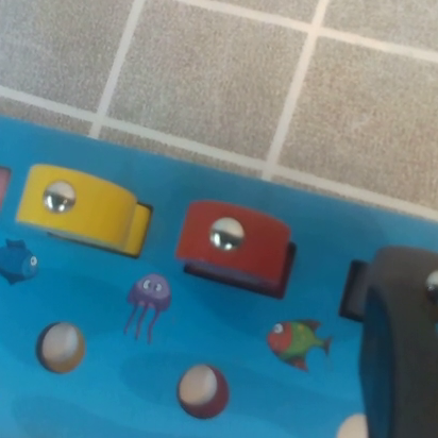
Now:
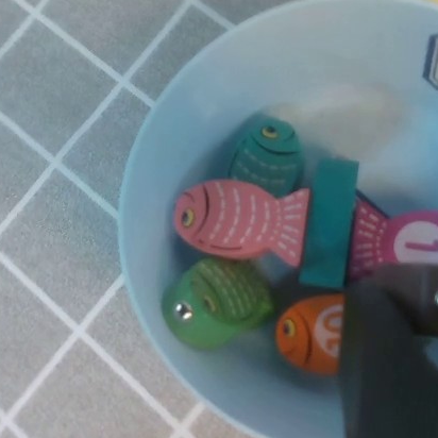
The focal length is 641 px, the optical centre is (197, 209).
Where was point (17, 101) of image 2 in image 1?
out of view
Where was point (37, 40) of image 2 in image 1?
out of view
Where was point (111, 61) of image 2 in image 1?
out of view
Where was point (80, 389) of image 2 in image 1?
out of view
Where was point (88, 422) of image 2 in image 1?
out of view
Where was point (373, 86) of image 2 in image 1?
out of view
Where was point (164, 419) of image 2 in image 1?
out of view
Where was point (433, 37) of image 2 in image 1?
out of view
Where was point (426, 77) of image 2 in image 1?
out of view
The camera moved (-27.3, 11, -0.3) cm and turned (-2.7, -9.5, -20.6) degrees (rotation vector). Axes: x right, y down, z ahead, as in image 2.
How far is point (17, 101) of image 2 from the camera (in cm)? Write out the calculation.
In image 1: out of view, so can't triangulate
Estimated depth ~ 24.5 cm
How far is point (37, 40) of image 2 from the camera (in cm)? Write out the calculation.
In image 1: out of view, so can't triangulate
Estimated depth ~ 24.9 cm
